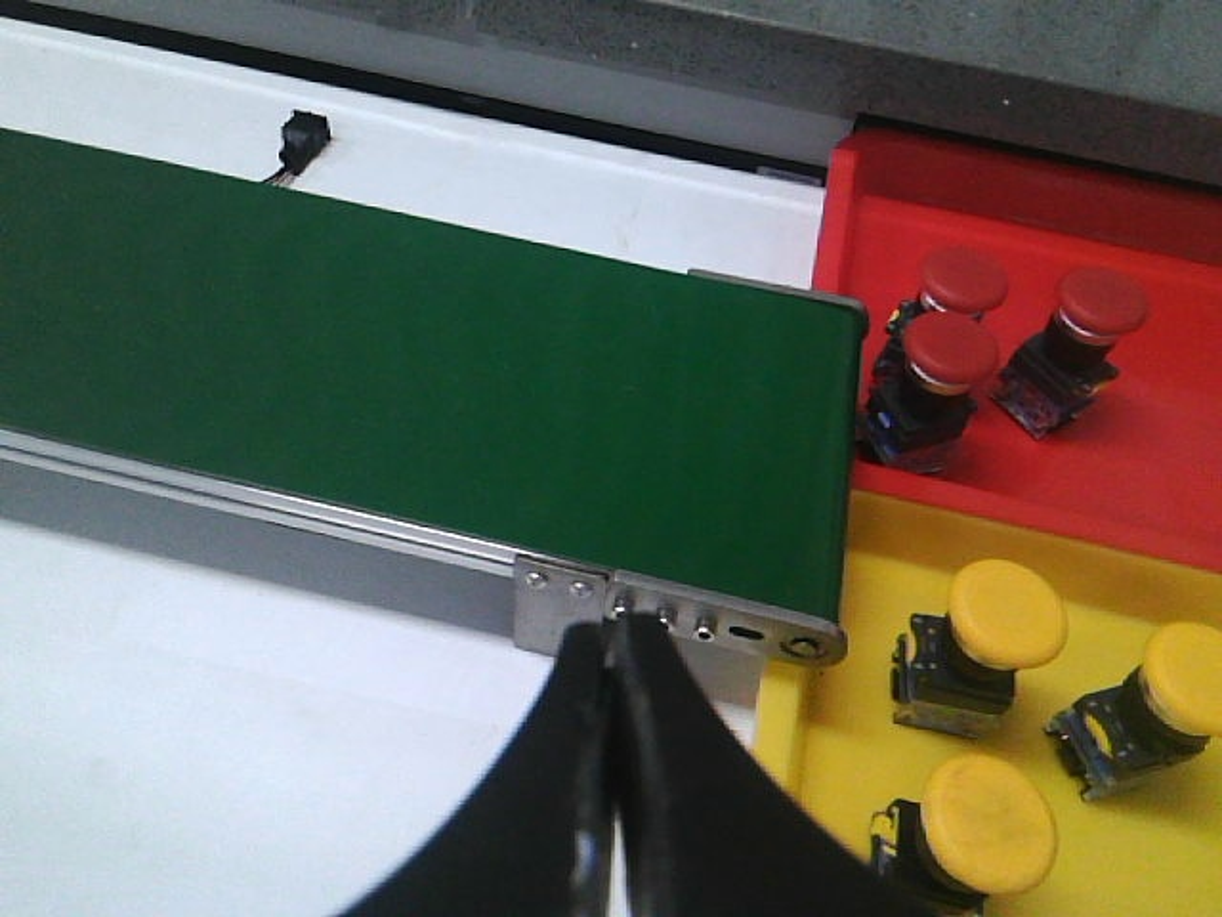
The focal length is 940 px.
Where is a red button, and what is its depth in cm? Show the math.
Location: (965, 281)
Edge pixels: (923, 280), (1007, 280)
Size in the image = 1007 - 923 = 84 px
Actual size ≈ 3.5 cm
Depth = focal length × actual size / size in the image = 940 × 3.5 / 84 = 39.2 cm
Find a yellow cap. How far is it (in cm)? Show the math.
Location: (986, 820)
Edge pixels: (931, 853), (1041, 798)
Size in the image = √((1041 - 931)² + (853 - 798)²) = 123 px
Actual size ≈ 3.6 cm
Depth = focal length × actual size / size in the image = 940 × 3.6 / 123 = 27.5 cm
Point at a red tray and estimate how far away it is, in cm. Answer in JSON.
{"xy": [1127, 476], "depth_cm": 43.8}
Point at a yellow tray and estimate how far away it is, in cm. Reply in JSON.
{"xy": [1142, 849], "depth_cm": 33.7}
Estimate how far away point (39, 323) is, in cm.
36.3
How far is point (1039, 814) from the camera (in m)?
0.27
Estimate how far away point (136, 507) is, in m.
0.40
